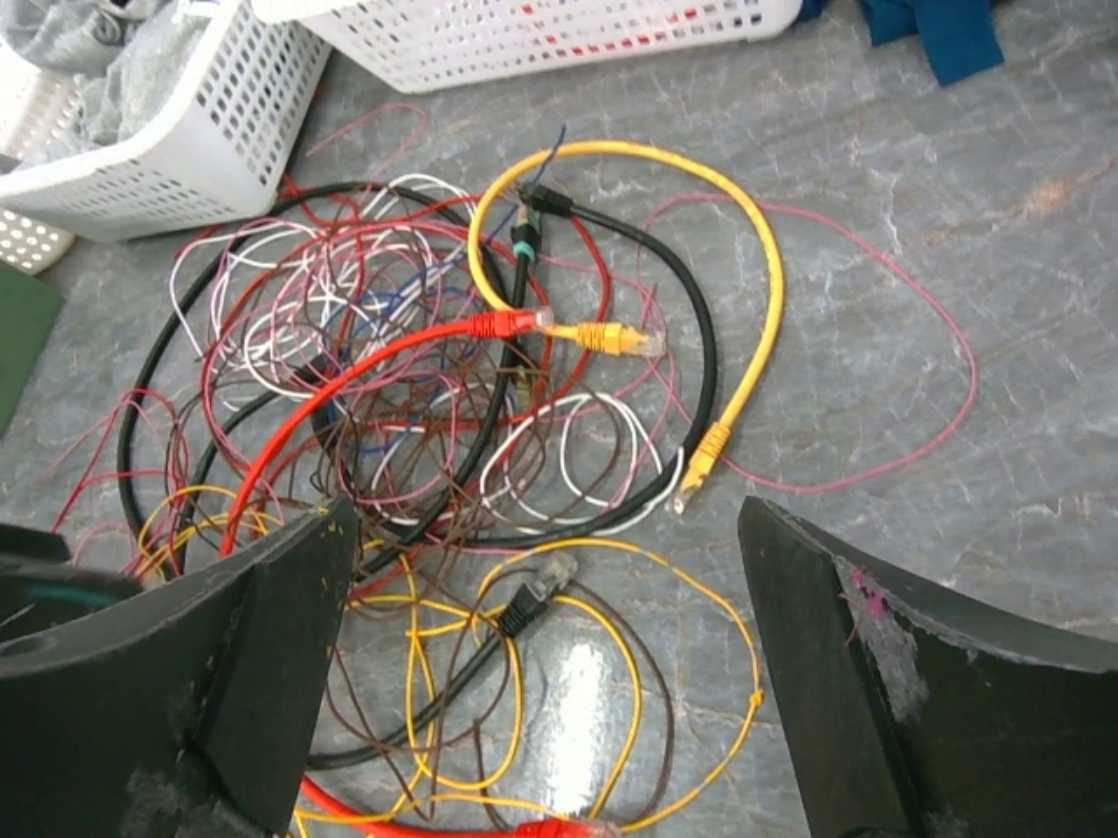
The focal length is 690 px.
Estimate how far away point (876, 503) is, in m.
0.27
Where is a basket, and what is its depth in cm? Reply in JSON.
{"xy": [421, 44], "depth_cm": 41.3}
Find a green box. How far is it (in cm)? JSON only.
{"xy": [28, 304], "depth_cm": 53.9}
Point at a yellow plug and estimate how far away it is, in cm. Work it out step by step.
Location: (701, 463)
Opposite edges: (675, 512), (722, 424)
Apparent span = √((722 - 675)² + (512 - 424)²) = 100 px
Physical span ≈ 4.3 cm
Distance = focal length · physical span / apparent span = 690 · 4.3 / 100 = 29.7 cm
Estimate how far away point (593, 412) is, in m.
0.33
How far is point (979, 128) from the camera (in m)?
0.32
